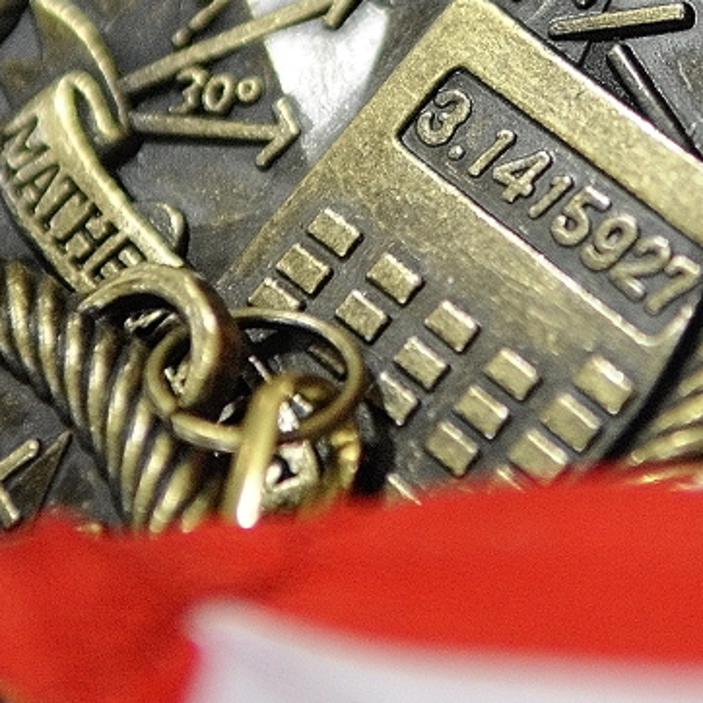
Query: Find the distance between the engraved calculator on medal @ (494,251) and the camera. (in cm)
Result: Approx. 14.6 cm
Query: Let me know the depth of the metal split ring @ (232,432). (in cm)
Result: Approx. 14.2 cm
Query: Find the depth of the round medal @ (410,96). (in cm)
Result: Approx. 15.1 cm
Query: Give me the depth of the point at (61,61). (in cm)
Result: Approx. 16.4 cm
